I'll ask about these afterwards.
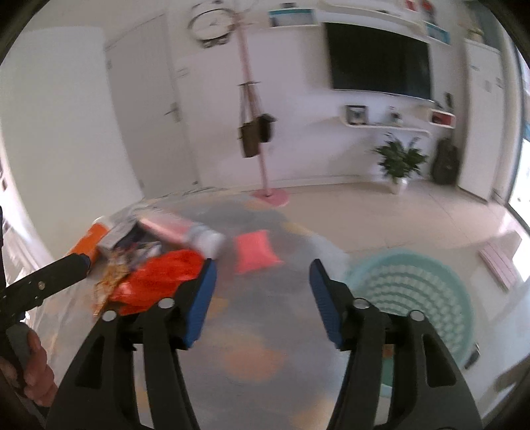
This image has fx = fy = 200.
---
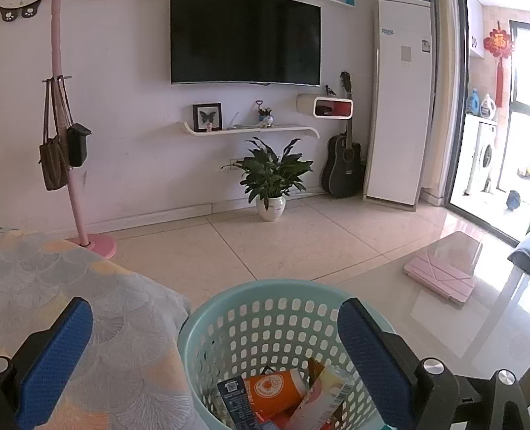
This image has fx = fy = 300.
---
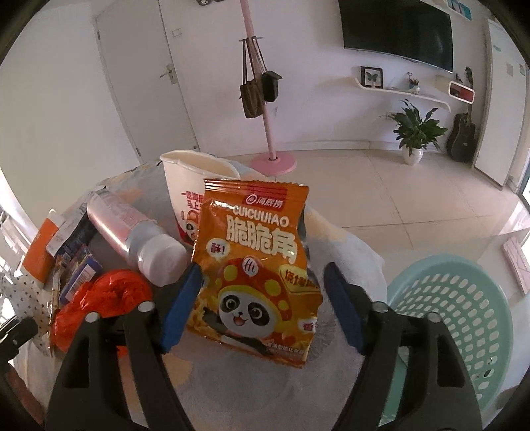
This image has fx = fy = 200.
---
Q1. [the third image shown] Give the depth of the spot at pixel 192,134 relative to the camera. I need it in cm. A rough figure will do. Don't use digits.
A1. one hundred sixty-five centimetres

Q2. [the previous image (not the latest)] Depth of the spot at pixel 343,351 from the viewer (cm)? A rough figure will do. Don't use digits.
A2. forty centimetres

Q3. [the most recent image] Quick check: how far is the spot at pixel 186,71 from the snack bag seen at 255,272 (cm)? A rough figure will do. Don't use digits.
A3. one hundred seventy-three centimetres

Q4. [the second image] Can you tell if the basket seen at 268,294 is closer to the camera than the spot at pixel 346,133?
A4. yes

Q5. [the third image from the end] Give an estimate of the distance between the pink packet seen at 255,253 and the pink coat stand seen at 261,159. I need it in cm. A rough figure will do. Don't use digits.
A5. one hundred thirty-seven centimetres

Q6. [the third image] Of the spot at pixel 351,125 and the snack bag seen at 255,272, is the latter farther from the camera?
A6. no

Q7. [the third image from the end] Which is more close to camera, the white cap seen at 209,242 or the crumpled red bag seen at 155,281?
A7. the crumpled red bag

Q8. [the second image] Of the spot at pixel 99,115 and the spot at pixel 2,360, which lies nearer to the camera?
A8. the spot at pixel 2,360

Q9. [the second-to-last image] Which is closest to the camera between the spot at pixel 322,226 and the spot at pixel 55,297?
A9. the spot at pixel 55,297

